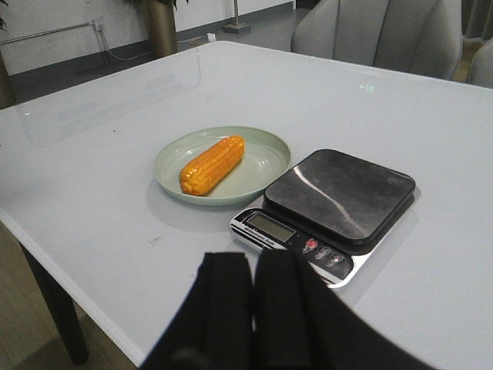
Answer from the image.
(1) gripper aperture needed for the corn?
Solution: 2 inches or so.
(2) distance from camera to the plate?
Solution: Roughly 22 inches.
